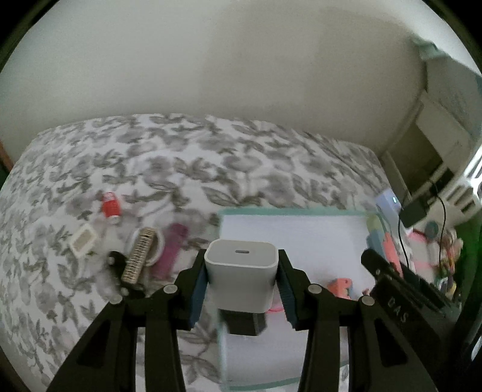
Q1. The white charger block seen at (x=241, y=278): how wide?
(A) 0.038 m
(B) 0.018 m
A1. (A)

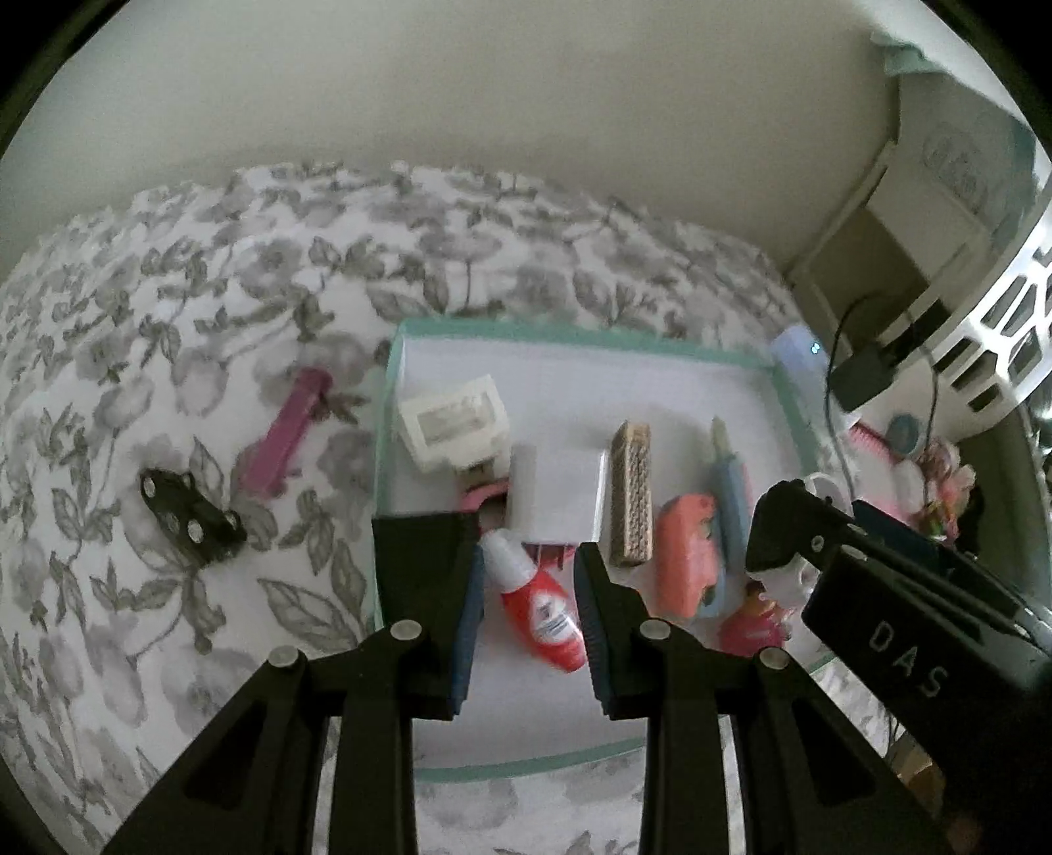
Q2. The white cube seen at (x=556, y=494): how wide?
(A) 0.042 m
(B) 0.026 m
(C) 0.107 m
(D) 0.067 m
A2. (A)

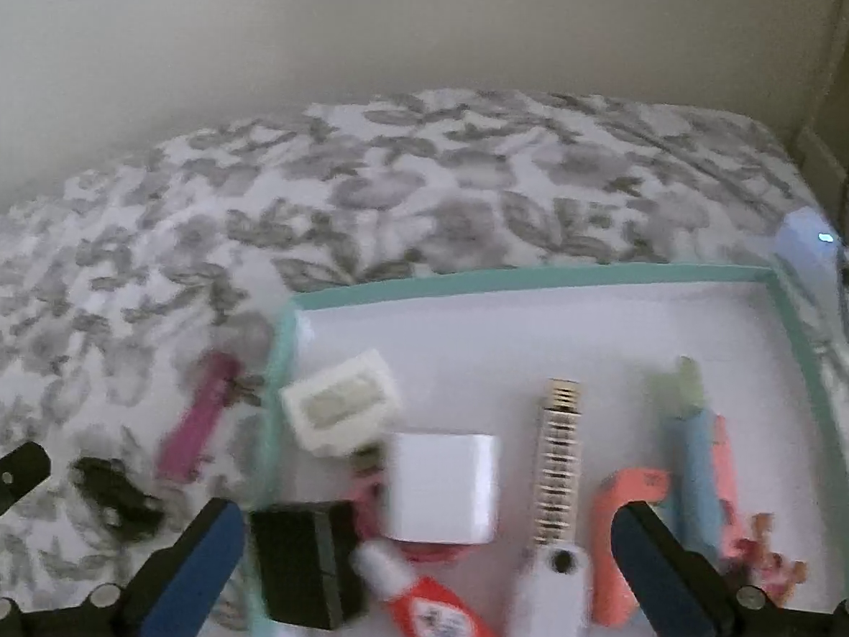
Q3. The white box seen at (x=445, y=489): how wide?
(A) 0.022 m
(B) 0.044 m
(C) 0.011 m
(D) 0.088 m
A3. (B)

